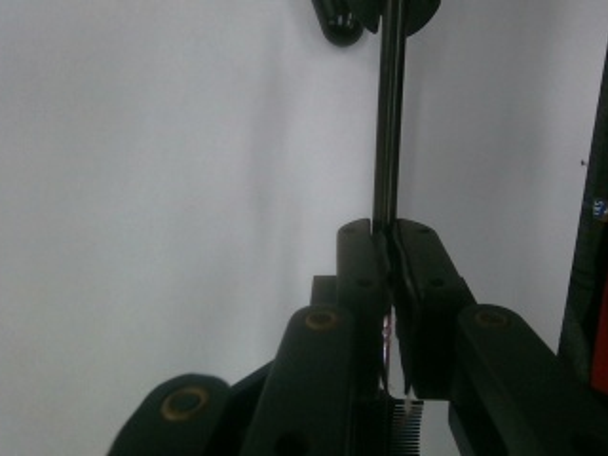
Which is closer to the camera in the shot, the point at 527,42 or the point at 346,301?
the point at 346,301

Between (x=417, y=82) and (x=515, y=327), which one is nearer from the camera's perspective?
(x=515, y=327)

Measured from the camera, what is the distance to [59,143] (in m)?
0.161

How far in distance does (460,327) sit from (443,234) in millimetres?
92

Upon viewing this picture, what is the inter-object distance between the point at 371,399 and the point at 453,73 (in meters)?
0.130

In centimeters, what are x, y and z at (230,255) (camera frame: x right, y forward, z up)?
(-2.7, 15.7, -1.0)

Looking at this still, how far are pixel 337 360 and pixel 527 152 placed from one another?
0.134 m

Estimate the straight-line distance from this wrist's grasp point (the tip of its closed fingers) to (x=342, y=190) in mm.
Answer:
50

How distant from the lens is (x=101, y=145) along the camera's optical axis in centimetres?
16.1

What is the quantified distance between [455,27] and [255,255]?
119mm

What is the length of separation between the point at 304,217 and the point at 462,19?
10.1 centimetres

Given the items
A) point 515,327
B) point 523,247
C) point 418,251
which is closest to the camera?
point 515,327

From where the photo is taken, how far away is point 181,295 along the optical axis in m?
0.156

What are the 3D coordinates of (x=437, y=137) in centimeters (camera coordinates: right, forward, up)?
(5.2, 15.7, 3.5)

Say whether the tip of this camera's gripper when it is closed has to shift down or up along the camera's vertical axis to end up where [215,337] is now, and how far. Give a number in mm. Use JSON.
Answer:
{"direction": "down", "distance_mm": 33}

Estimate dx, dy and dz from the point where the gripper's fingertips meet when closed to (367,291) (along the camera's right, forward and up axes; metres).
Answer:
(-0.008, -0.032, -0.005)

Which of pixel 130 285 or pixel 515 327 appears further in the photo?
pixel 130 285

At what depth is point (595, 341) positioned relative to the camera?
0.213 meters

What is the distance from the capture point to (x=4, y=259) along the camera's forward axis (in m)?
0.159

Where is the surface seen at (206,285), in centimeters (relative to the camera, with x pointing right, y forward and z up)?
(-3.6, 15.6, -2.1)

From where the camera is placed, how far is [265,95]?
0.525ft

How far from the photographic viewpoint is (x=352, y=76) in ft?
0.522

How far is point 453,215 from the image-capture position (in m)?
0.155

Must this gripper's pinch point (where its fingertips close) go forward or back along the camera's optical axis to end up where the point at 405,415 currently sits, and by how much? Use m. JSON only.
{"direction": "back", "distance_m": 0.025}

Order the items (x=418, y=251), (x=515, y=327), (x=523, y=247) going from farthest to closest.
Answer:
(x=523, y=247)
(x=418, y=251)
(x=515, y=327)

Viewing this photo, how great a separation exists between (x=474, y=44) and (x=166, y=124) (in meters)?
0.124

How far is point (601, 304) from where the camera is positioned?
0.697ft
